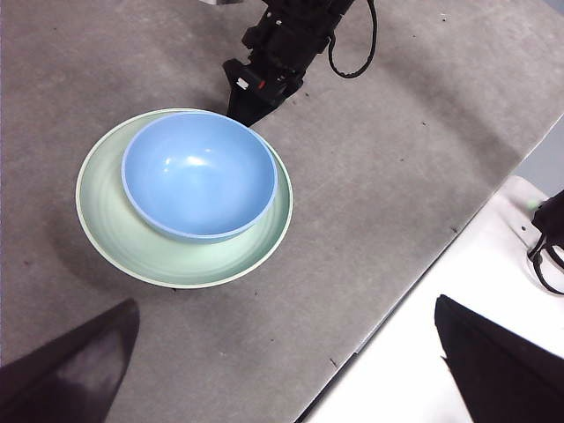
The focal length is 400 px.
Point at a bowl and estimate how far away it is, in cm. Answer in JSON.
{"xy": [197, 172], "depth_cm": 39.7}
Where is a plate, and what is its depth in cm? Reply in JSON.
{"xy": [115, 238], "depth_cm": 34.0}
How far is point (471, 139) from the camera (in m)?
0.555
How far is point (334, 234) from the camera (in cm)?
42.8
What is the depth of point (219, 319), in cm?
35.8
